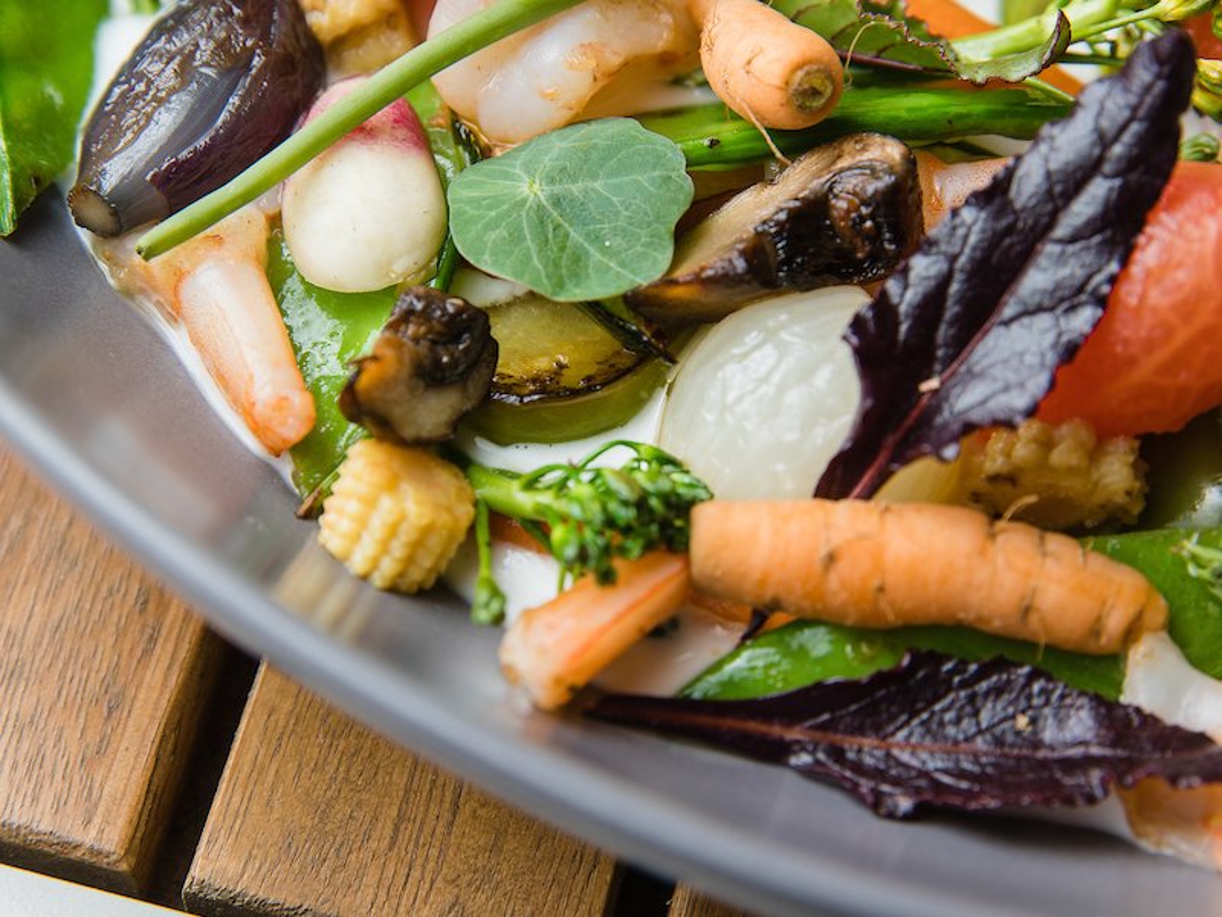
**What is the distance between the camera and the radish at (367, 204)?
A: 17.2cm
B: 28.9cm**
B

**does the point at (57, 219) sit closer to the lens than the carrot with green top at (920, 569) does
A: Yes
B: No**
B

**From this vantage point, how far off is the broccolini floret at (588, 514)?
A: 25.9cm
B: 14.0cm**
A

**distance the broccolini floret at (588, 514) and the sliced mushroom at (795, 231)
A: 9.1cm
B: 5.1cm**
B

**Find which of the point at (359, 2) and the flat green pea pod at (876, 654) lies farther from the camera.
A: the point at (359, 2)
B: the flat green pea pod at (876, 654)**
A

